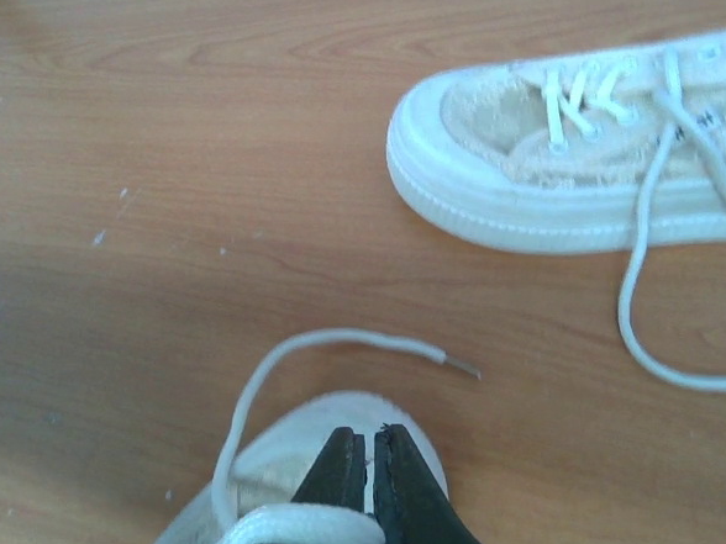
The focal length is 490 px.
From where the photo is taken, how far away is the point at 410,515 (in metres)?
0.060

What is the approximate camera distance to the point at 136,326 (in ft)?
0.958

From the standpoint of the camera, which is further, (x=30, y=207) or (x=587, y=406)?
(x=30, y=207)

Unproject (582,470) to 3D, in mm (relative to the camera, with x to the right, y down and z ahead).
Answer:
(93, 85, 203)

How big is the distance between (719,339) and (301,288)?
0.205 meters

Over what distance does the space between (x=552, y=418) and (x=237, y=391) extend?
0.158m

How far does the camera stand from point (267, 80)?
0.369 meters

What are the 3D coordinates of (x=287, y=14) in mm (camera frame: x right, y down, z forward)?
(-63, -214, 402)

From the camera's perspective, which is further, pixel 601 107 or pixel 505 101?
pixel 505 101

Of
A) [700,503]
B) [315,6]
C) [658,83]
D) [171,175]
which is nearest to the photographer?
[700,503]

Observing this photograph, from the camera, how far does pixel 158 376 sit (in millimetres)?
272

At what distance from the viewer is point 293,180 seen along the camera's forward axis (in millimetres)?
316

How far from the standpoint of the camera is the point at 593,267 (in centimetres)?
24.2

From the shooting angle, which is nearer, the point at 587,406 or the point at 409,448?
the point at 409,448

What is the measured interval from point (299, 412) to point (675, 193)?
0.187 metres

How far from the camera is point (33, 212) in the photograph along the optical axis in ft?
1.189

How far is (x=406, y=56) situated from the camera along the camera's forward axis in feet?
1.130

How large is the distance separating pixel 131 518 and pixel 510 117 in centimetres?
27.8

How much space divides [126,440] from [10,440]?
78mm

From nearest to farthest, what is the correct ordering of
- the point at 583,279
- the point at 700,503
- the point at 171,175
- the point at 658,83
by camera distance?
the point at 700,503, the point at 658,83, the point at 583,279, the point at 171,175

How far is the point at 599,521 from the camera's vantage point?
193mm

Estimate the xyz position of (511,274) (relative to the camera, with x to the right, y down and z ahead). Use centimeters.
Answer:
(7.7, 0.1, 25.1)

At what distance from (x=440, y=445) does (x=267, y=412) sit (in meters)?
0.089
